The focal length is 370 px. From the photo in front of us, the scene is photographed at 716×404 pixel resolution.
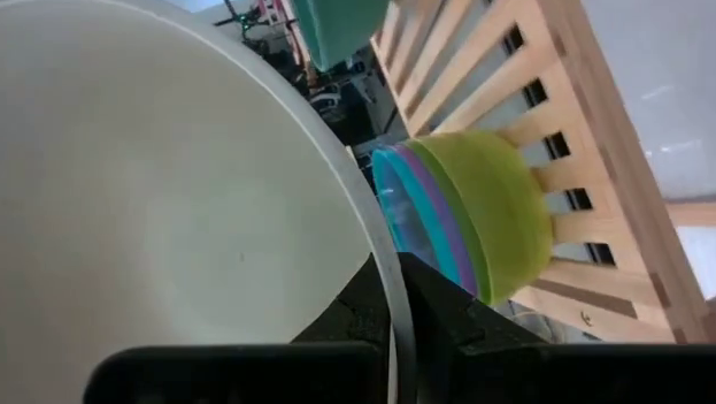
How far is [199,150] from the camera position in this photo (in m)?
0.122

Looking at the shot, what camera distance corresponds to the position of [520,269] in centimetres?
19.3

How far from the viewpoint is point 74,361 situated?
0.144 metres

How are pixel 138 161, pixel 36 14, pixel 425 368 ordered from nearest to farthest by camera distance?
1. pixel 425 368
2. pixel 36 14
3. pixel 138 161

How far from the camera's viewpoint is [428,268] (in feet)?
0.305

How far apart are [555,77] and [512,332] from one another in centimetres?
14.5

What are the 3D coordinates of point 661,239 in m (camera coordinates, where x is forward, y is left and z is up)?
(0.146, -0.120, -0.015)

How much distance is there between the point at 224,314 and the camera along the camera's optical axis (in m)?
0.142

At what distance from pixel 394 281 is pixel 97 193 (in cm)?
12.1

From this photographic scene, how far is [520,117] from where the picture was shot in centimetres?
20.6

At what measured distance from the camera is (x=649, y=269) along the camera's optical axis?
6.03 inches

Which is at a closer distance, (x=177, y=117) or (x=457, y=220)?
(x=177, y=117)

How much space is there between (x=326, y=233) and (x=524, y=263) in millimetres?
128

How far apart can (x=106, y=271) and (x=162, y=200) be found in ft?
0.129

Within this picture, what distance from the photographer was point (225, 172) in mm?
123

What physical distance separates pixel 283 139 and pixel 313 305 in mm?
55

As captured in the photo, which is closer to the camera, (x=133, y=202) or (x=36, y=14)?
(x=36, y=14)

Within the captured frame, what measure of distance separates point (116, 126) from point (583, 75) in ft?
0.578

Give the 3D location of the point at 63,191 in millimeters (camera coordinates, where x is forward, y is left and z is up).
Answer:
(134, 107, 4)

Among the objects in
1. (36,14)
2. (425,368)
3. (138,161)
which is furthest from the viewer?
(138,161)

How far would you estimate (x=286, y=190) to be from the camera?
0.116 metres

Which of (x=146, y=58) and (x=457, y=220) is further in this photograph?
(x=457, y=220)

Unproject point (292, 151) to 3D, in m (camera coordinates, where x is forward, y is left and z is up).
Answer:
(0.107, 0.019, 0.014)
